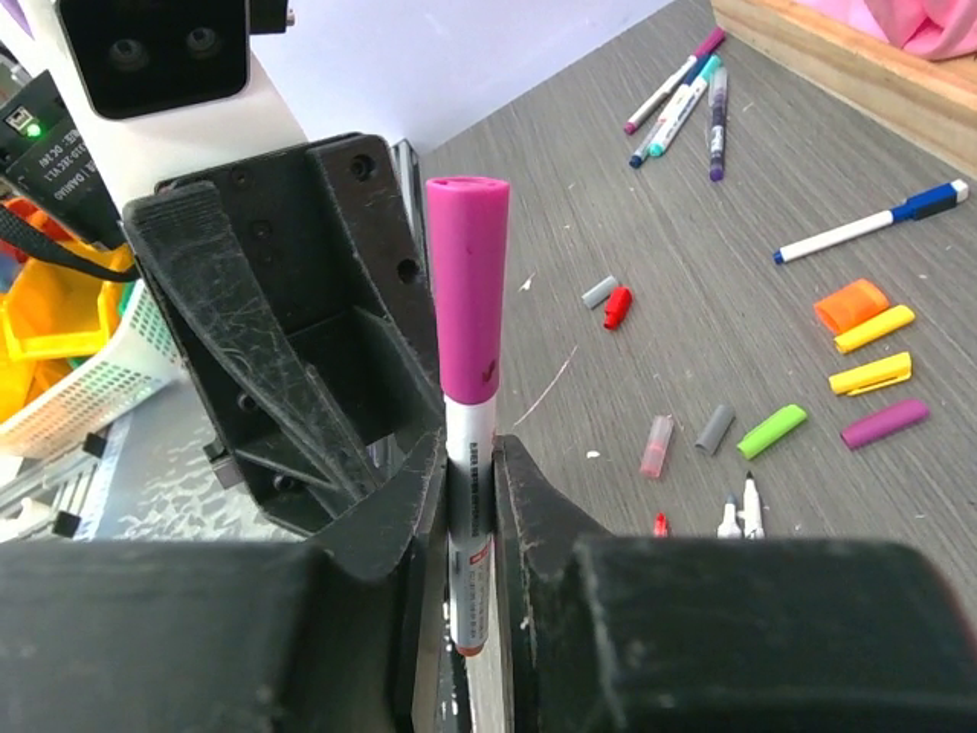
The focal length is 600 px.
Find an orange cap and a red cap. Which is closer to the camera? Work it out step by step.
Orange cap: pixel (860, 301), depth ≈ 35.8 cm
Red cap: pixel (615, 312), depth ≈ 45.3 cm
Compare the depths: 35.8 < 45.3
Closer: orange cap
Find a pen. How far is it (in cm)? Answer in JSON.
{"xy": [466, 206], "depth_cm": 8.9}
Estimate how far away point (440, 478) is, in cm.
11.1
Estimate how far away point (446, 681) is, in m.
0.378
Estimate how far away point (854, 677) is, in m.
0.030
